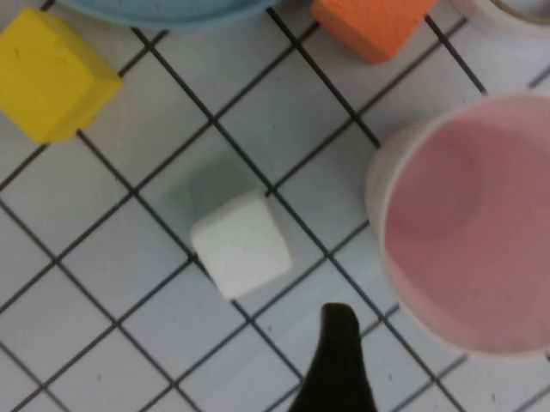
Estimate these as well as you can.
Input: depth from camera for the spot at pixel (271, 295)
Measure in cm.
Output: 24.7
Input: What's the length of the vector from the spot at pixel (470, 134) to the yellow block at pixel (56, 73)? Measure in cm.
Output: 17.0
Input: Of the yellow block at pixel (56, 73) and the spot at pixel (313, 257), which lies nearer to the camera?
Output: yellow block at pixel (56, 73)
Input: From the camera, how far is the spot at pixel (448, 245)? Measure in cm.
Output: 23.6
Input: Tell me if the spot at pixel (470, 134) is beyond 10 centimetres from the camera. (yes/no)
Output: yes
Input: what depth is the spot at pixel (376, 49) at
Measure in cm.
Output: 19.9
